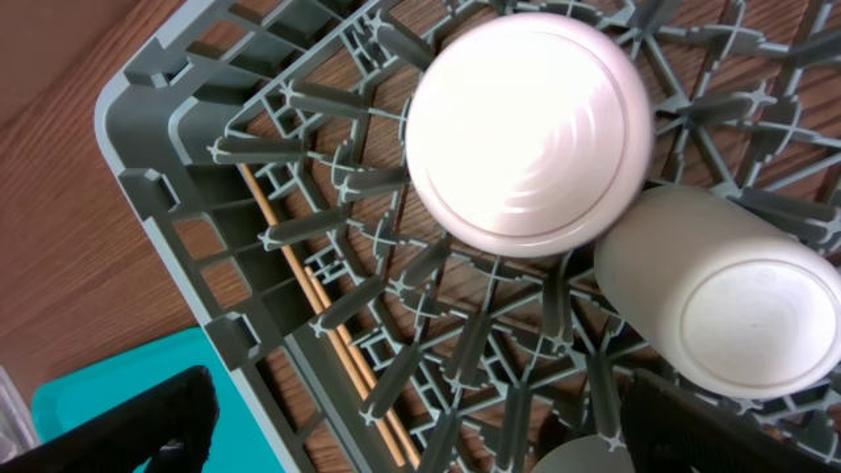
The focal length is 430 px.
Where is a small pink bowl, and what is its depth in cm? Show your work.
Location: (527, 132)
Opposite edges: (406, 135), (653, 135)
Apparent span = 653 − 406 = 247 px
True span ≈ 9.7 cm
Depth = focal length × true span / apparent span = 430 × 9.7 / 247 = 16.9 cm
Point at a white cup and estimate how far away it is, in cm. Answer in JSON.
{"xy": [736, 296], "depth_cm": 13.7}
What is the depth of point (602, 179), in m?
0.163
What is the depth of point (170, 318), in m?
0.377
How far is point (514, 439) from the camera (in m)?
0.219
